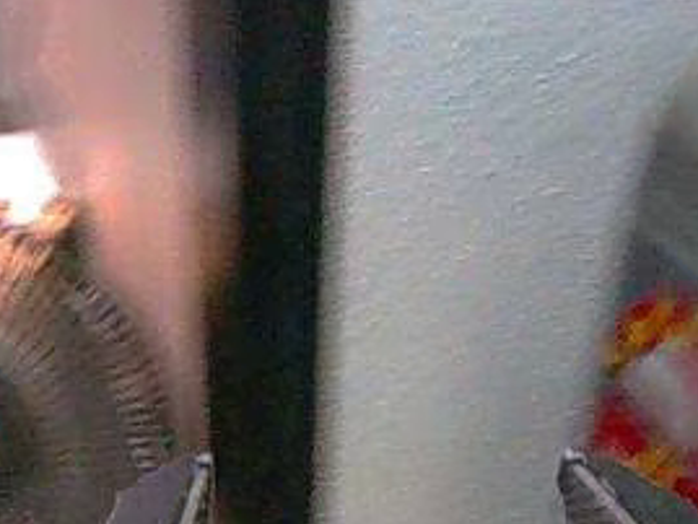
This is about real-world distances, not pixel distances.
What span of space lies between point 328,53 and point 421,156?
0.196 ft

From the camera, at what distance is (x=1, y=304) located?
1.968ft

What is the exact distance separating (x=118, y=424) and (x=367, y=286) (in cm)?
23.5

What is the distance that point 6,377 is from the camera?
1.983 feet

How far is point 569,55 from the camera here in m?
0.420

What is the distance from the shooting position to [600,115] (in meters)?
0.437

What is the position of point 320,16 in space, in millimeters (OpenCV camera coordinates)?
(-11, -88, 386)

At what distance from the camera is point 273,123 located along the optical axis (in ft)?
1.341

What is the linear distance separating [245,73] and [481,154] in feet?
0.332

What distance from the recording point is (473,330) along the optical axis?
0.475 meters

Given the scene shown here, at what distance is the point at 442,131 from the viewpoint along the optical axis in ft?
1.382

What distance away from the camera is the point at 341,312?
0.457 m

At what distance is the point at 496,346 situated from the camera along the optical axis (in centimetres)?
48.3

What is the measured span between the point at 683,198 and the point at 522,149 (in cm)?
8.6

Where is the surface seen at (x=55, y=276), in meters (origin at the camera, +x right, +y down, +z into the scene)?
(-0.172, 0.009, 0.606)

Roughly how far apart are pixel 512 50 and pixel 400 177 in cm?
6.4

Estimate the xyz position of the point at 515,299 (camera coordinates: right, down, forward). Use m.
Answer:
(0.074, 0.017, 0.471)
